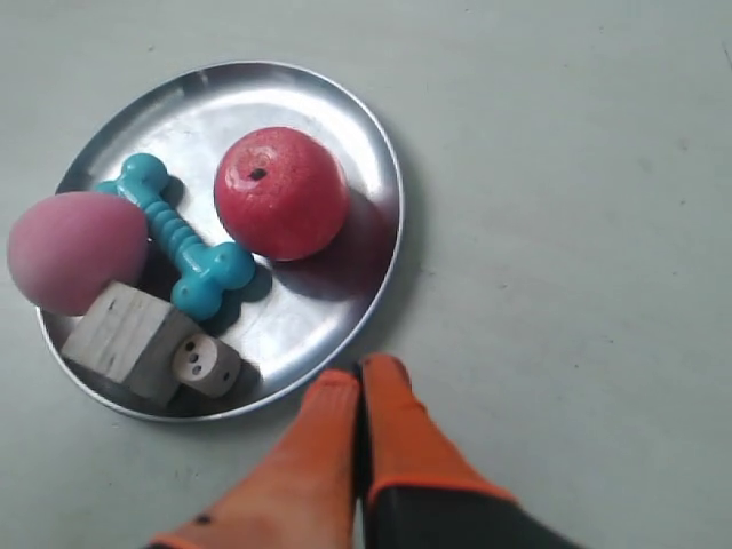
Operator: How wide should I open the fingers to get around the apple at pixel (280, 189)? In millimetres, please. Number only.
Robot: 82
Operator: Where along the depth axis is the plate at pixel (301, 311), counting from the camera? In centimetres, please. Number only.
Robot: 36.3
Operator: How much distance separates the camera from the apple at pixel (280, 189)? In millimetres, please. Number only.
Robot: 318
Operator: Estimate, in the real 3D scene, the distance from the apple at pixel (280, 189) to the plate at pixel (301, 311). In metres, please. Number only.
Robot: 0.087
